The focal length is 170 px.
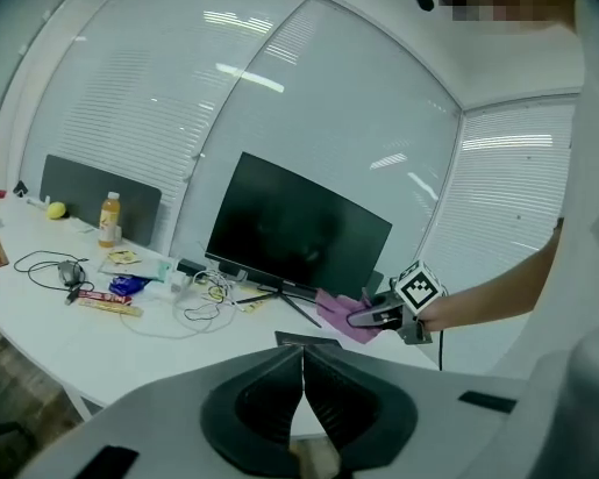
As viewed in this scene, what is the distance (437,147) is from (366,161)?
0.584 m

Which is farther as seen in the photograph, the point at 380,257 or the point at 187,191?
the point at 380,257

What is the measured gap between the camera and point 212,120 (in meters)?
0.595

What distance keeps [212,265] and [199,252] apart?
77mm

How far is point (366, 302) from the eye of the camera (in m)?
0.346

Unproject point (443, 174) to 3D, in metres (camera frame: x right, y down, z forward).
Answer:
(0.918, -0.442, 0.920)

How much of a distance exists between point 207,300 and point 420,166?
1.206 m

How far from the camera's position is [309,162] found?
0.725m

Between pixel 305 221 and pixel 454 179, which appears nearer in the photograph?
pixel 305 221

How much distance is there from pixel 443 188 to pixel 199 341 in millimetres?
1402

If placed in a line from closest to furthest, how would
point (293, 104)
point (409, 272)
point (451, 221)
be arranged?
point (409, 272), point (293, 104), point (451, 221)

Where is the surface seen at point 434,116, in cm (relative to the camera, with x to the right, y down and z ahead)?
(82.8, -79.8, 83.2)

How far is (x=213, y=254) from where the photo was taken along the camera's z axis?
54.3 cm

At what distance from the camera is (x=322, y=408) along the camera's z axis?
77mm

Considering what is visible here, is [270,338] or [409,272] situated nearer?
[409,272]

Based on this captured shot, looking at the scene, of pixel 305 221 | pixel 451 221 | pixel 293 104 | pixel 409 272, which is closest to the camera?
pixel 409 272

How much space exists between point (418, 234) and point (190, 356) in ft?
3.858

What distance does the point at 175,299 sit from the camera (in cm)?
38.7

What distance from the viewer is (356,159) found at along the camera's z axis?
2.523 feet

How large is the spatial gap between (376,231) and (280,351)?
0.645 metres

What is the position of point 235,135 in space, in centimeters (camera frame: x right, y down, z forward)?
(-25.2, -41.7, 63.6)

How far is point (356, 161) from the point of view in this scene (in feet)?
2.527

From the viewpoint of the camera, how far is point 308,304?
762mm
